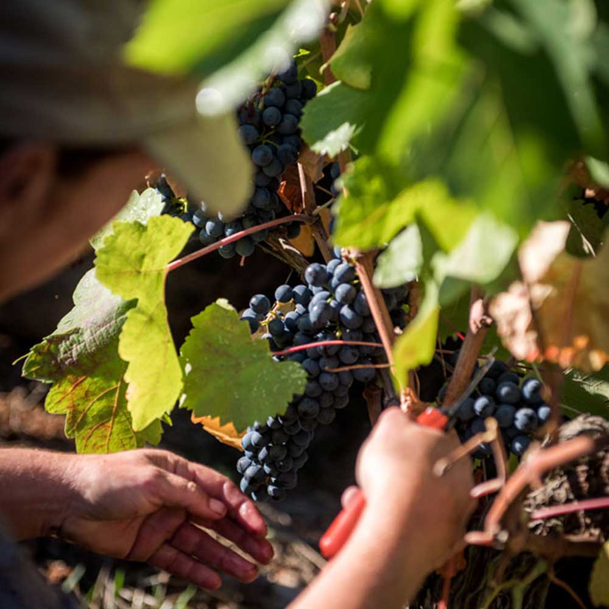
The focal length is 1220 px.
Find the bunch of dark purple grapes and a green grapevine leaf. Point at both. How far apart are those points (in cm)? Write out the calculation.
Bunch of dark purple grapes: at (321, 365), depth ~ 97.6 cm
Green grapevine leaf: at (148, 318), depth ~ 98.1 cm
Offset across the image ~ 14.4 cm
Depth offset = 98.1 - 97.6 = 0.5 cm
Straight-line distance = sqrt(offset across the image**2 + depth offset**2) = sqrt(14.4**2 + 0.5**2) = 14.4 cm
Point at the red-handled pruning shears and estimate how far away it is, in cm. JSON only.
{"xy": [359, 499], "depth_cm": 84.1}
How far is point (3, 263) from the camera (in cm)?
73.5
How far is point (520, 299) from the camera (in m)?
0.84
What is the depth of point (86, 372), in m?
1.07
